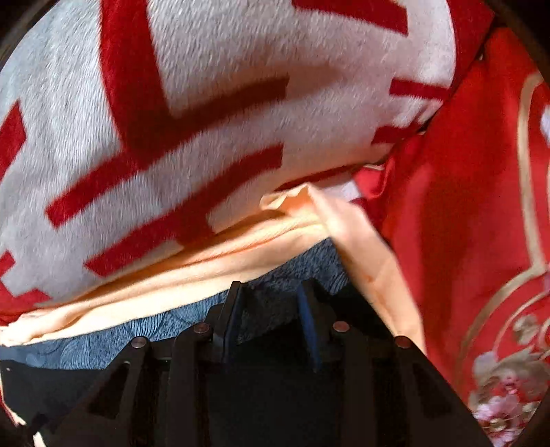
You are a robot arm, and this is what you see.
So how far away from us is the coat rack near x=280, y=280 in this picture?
Not in this picture.
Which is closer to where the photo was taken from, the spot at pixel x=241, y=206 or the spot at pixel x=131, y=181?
The spot at pixel x=131, y=181.
